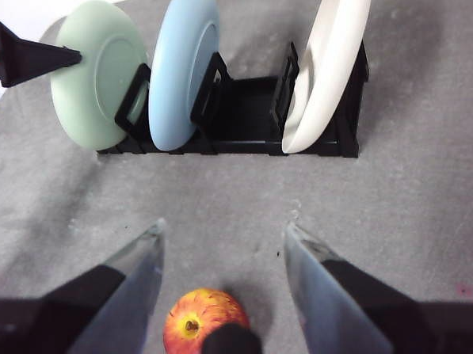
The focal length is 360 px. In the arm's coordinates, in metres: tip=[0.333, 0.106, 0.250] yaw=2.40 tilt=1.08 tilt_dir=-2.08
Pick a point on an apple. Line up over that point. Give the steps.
Apple: at (204, 310)
Where the gripper would land: (330, 350)
Error right in the picture ≈ -0.090 m
Error up in the picture ≈ 0.026 m
Picture right, in the arm's axes = (cos(yaw), sin(yaw)) = (cos(2.40), sin(2.40)) = (-0.737, 0.675)
Picture up, in the arm's axes = (-sin(yaw), cos(yaw)) = (-0.675, -0.737)
Move = error right × picture right + error up × picture up = -0.090 × (-0.737, 0.675) + 0.026 × (-0.675, -0.737) = (0.049, -0.080) m
Goal = tip + move = (0.333, 0.106) + (0.049, -0.080) = (0.382, 0.026) m
Distance to move = √(0.049² + (-0.080)²) = 0.094 m
Lined up before the move (within 0.02 m)? 0.094 ≥ 0.02, so no
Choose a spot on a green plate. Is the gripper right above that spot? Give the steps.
Green plate: at (88, 89)
Where the gripper would land: (330, 350)
Error right in the picture ≈ -0.214 m
Error up in the picture ≈ 0.268 m
Picture right, in the arm's axes = (cos(yaw), sin(yaw)) = (cos(2.40), sin(2.40)) = (-0.737, 0.675)
Picture up, in the arm's axes = (-sin(yaw), cos(yaw)) = (-0.675, -0.737)
Move = error right × picture right + error up × picture up = -0.214 × (-0.737, 0.675) + 0.268 × (-0.675, -0.737) = (-0.023, -0.342) m
Goal = tip + move = (0.333, 0.106) + (-0.023, -0.342) = (0.310, -0.236) m
Distance to move = √((-0.023)² + (-0.342)²) = 0.343 m
Lined up (within 0.02 m)? 0.343 ≥ 0.02, so no
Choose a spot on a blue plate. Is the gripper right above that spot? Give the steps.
Blue plate: at (188, 39)
Where the gripper would land: (330, 350)
Error right in the picture ≈ -0.064 m
Error up in the picture ≈ 0.245 m
Picture right, in the arm's axes = (cos(yaw), sin(yaw)) = (cos(2.40), sin(2.40)) = (-0.737, 0.675)
Picture up, in the arm's axes = (-sin(yaw), cos(yaw)) = (-0.675, -0.737)
Move = error right × picture right + error up × picture up = -0.064 × (-0.737, 0.675) + 0.245 × (-0.675, -0.737) = (-0.118, -0.224) m
Goal = tip + move = (0.333, 0.106) + (-0.118, -0.224) = (0.215, -0.118) m
Distance to move = √((-0.118)² + (-0.224)²) = 0.253 m
Lined up (within 0.02 m)? 0.253 ≥ 0.02, so no
